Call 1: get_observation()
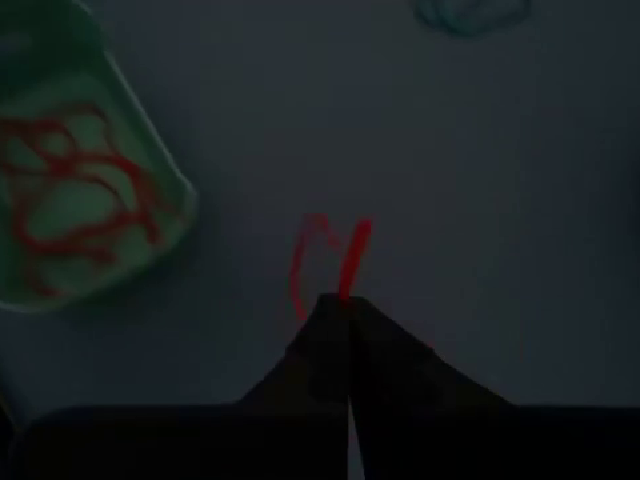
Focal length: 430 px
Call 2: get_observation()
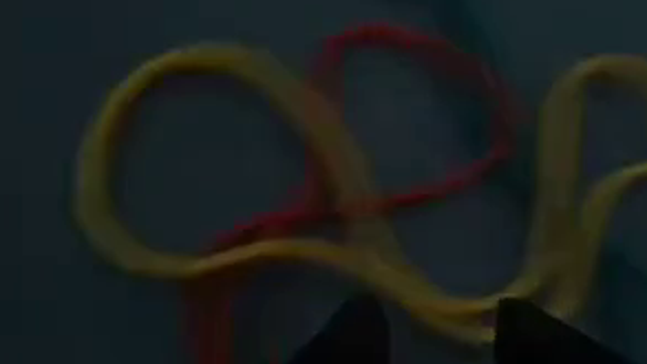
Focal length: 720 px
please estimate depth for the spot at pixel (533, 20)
Somewhere near 6.3 inches.
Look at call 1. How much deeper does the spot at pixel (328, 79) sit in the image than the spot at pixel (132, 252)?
1.5 inches more distance.
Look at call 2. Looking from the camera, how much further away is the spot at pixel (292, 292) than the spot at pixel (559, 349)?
Looks like 1.7 inches.
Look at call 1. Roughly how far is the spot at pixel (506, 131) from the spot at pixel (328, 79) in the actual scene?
Approximately 4.8 inches.
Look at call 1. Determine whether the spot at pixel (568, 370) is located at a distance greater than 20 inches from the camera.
No.
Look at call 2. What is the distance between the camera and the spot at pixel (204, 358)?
Looks like 4.6 inches.
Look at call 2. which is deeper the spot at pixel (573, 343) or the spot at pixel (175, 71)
The spot at pixel (175, 71) is farther.
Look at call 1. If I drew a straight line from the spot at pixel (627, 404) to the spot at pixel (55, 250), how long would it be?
I get 13.6 inches.
